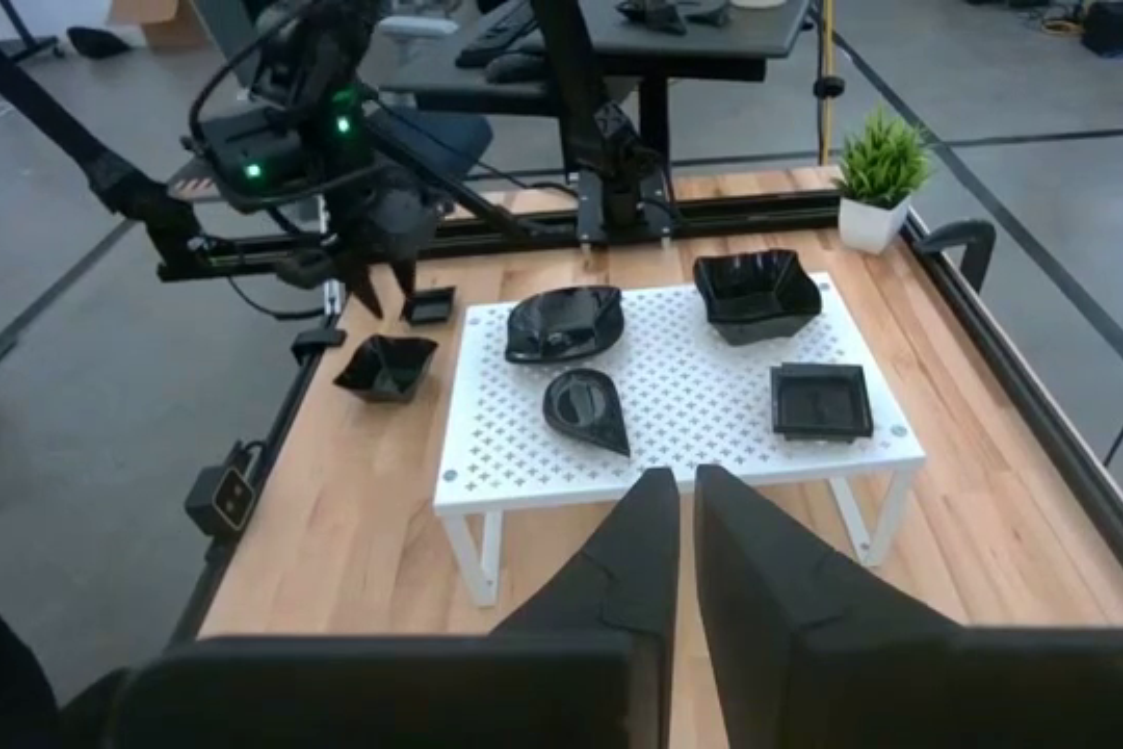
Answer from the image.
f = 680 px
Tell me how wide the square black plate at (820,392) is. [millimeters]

63 millimeters.

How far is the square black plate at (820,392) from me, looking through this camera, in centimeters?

46 centimeters.

